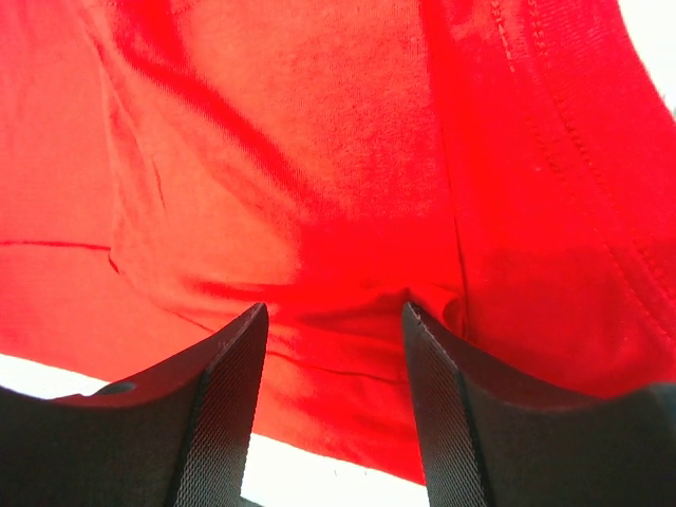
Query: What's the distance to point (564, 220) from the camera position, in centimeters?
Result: 11.6
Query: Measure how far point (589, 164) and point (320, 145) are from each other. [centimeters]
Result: 8.3
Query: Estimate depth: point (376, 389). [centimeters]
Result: 16.4
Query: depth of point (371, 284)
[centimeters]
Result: 15.2
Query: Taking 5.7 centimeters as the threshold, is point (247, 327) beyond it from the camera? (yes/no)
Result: yes
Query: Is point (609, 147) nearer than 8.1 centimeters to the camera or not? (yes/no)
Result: no
